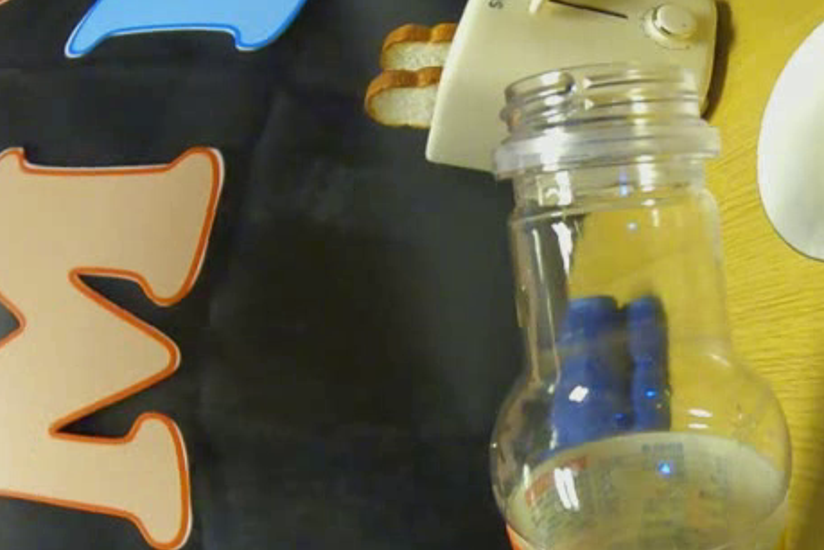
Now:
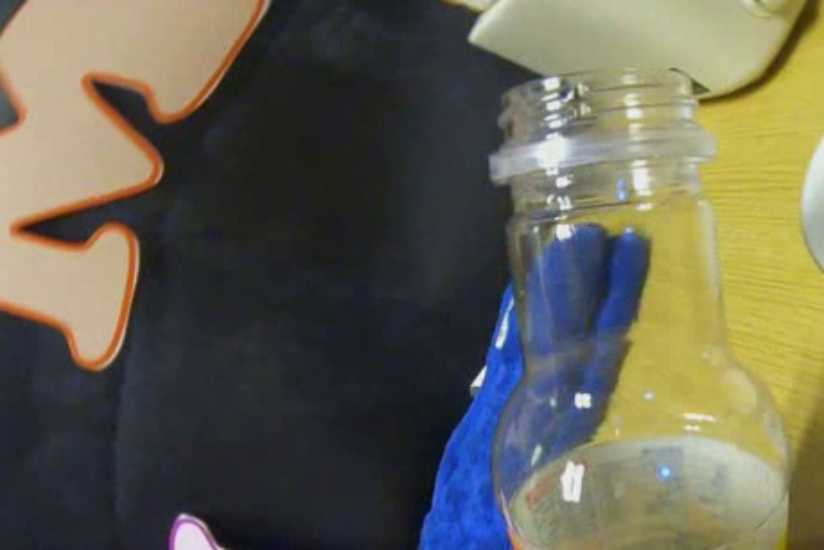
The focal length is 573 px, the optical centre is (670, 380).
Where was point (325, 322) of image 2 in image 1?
[384, 464]
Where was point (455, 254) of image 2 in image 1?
[485, 371]
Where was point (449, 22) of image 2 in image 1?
[403, 146]
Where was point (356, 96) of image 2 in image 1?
[341, 243]
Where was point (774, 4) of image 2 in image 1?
[686, 32]
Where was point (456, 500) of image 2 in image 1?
out of view
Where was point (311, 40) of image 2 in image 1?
[278, 197]
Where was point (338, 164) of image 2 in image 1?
[347, 311]
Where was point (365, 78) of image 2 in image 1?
[344, 224]
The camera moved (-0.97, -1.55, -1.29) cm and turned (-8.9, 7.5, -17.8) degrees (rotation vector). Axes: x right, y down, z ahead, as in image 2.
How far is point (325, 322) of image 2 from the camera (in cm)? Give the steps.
Same point in image 1: (384, 464)
Lens distortion: too large to triangulate
Estimated depth ~ 40.8 cm
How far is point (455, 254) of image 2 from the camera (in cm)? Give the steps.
Same point in image 1: (485, 371)
Lens distortion: too large to triangulate
Estimated depth ~ 45.8 cm
